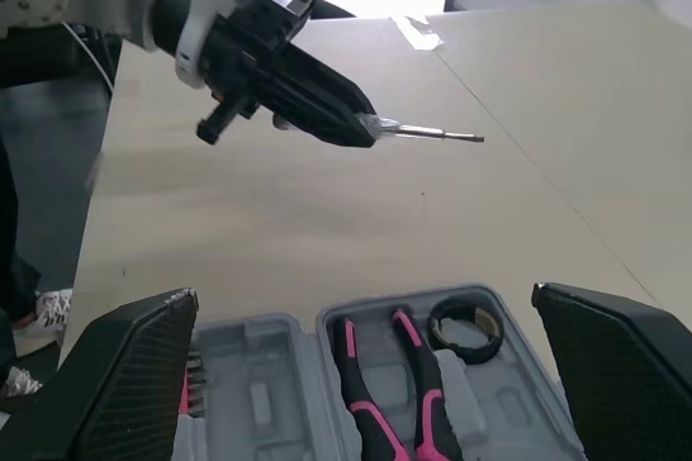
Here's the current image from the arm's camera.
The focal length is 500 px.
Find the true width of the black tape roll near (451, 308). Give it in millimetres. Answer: roughly 44 mm
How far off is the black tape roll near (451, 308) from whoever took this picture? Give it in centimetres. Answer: It's 31.2 cm away.
